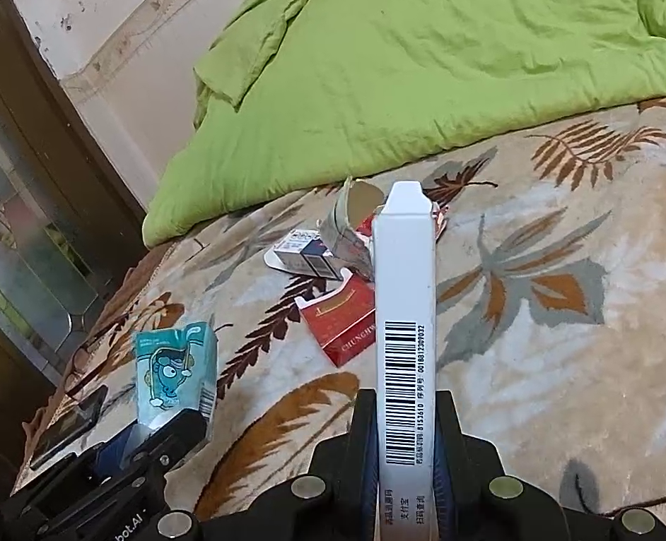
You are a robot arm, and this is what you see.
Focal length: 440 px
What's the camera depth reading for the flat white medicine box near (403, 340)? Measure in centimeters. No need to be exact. 9
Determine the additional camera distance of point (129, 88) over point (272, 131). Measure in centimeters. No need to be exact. 47
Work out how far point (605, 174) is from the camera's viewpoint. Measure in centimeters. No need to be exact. 30
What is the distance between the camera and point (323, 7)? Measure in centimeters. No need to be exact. 63
